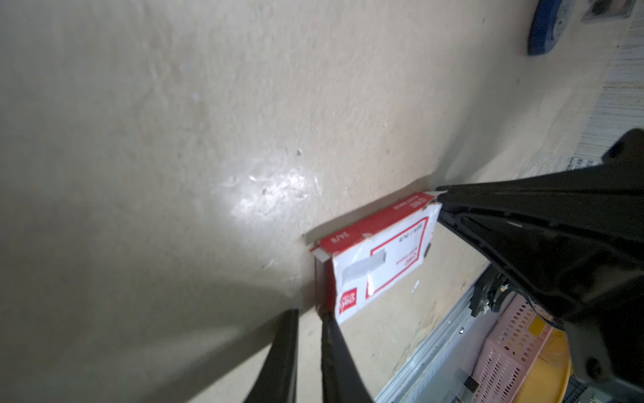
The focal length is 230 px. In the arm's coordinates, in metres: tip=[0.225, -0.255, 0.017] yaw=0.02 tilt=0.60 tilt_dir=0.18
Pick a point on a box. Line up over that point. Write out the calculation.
Box: at (380, 258)
Where the gripper would land: (299, 315)
Offset right in the image ≈ 0.035 m
Offset up in the image ≈ 0.020 m
Image right, in the arm's axes = (cos(yaw), sin(yaw)) = (cos(0.02), sin(0.02)) = (1.000, 0.020)
Image up, in the arm's axes = (-sin(yaw), cos(yaw)) = (-0.020, 1.000)
Move = offset right · image right + offset up · image up = 0.035 · (1.000, 0.020) + 0.020 · (-0.020, 1.000) = (0.035, 0.021) m
Target = tip + move = (0.225, -0.255) + (0.035, 0.021) = (0.260, -0.234) m
Distance to move = √(0.035² + 0.021²) = 0.041 m
Lined up before the move (within 0.02 m)? 0.041 ≥ 0.02, so no
